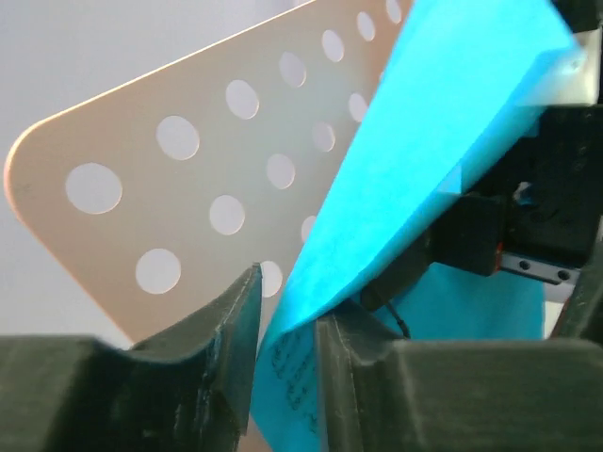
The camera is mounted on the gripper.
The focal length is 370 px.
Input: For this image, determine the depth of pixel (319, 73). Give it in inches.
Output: Approx. 9.2 inches.
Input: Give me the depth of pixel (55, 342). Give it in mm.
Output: Approx. 34 millimetres.
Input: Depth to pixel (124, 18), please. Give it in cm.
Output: Approx. 45.9 centimetres.
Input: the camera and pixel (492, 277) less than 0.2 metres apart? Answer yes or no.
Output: No.
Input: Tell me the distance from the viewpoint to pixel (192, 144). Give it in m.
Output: Approx. 0.178 metres.
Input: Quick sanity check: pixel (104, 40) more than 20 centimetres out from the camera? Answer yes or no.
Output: Yes.
